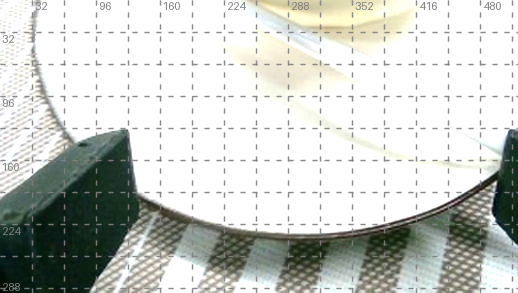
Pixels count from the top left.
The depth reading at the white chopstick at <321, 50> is 14 centimeters.
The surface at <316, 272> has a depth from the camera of 12 centimeters.
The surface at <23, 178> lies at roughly 14 centimeters from the camera.
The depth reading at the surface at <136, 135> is 13 centimeters.
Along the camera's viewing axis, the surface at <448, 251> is 12 centimeters out.
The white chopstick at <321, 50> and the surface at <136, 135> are 7 centimeters apart.
